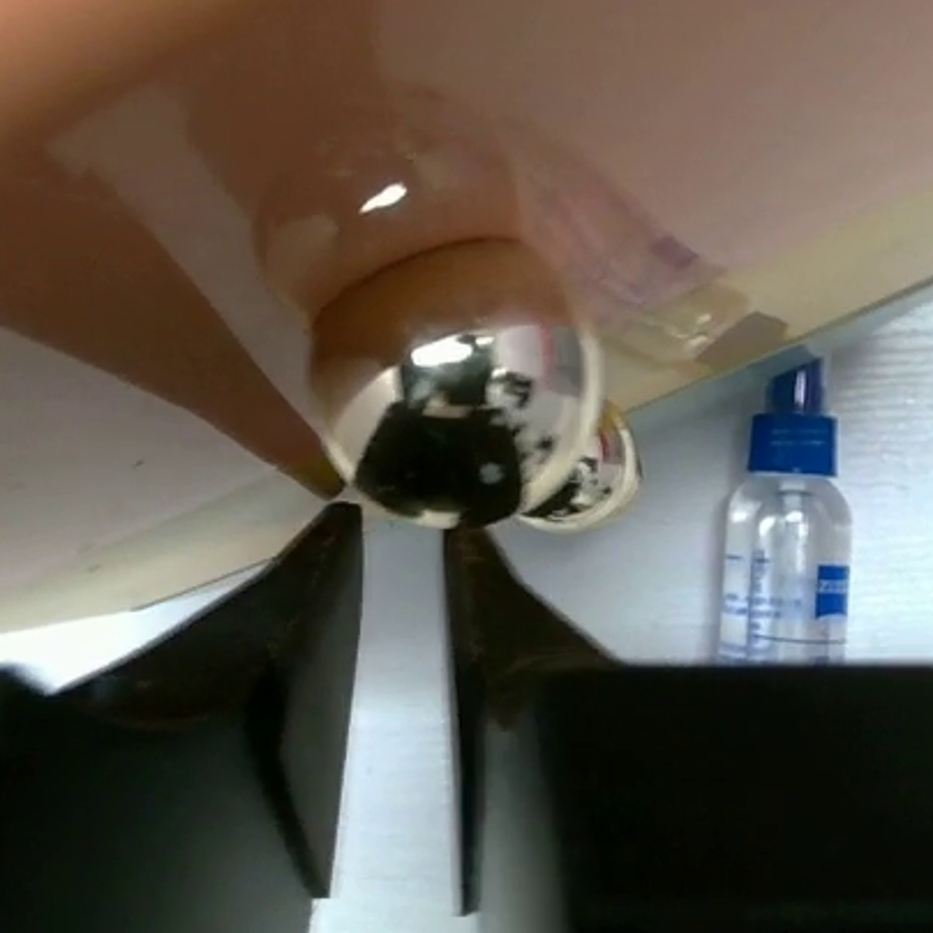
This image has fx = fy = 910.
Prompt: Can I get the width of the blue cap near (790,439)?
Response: 2.0 cm

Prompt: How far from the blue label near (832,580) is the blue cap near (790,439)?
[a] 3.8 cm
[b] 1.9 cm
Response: a

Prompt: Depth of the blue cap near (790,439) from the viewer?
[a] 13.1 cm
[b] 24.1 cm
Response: b

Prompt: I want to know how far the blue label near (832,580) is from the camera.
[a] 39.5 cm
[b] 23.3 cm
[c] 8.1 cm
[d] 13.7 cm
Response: b

